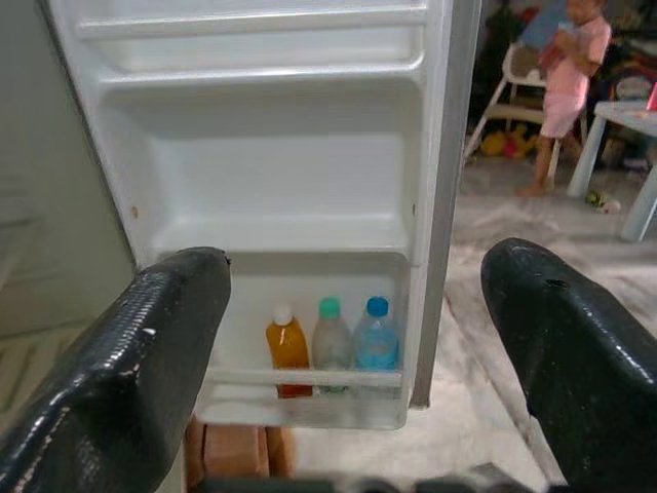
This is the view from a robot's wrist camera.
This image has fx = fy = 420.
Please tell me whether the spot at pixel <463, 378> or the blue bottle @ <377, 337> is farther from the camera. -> spot at pixel <463, 378>
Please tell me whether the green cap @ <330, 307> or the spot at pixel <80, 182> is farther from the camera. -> green cap @ <330, 307>
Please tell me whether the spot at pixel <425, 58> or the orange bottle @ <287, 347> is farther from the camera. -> orange bottle @ <287, 347>
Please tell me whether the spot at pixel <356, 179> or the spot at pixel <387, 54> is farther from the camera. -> spot at pixel <356, 179>
